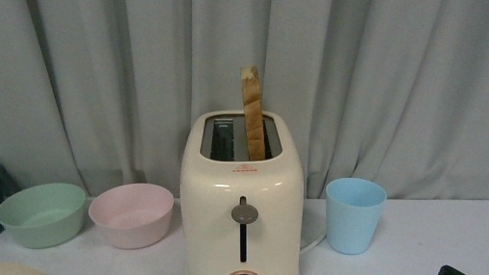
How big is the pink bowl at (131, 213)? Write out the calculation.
Physical span ≈ 11.4 cm
Opposite edges: (90, 216), (171, 216)
Span in pixels = 171 − 90 = 81 px
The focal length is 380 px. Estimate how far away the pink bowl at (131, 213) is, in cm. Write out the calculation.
Distance = focal length × physical span ÷ span in pixels = 380 × 11.4 ÷ 81 = 53.5 cm
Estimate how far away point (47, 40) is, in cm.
49.8
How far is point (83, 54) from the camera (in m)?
0.502
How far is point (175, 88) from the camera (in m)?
0.509
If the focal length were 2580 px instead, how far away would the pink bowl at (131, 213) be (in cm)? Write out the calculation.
Distance = focal length × physical span ÷ span in pixels = 2580 × 11.4 ÷ 81 = 363.1 cm
